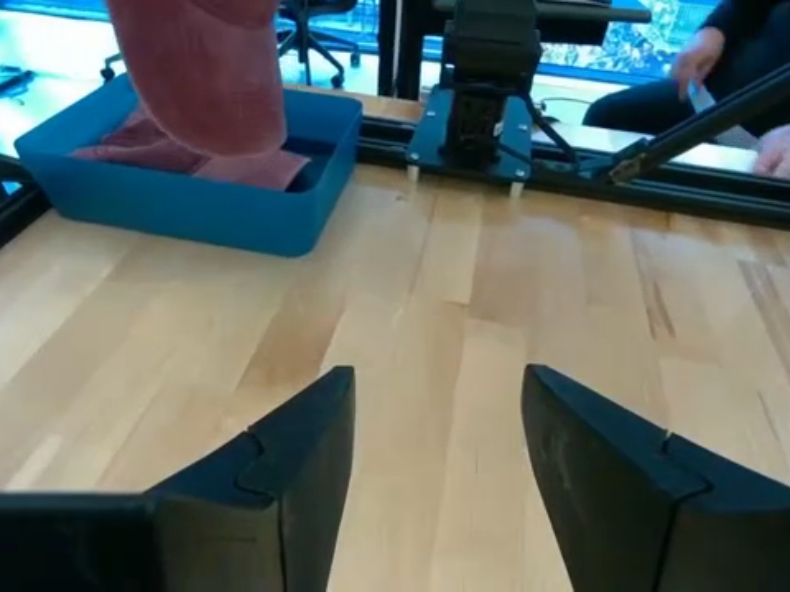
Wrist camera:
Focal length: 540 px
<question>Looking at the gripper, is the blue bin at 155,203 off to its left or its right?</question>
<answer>Left</answer>
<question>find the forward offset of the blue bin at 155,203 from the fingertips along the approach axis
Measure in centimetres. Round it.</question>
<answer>33 centimetres</answer>
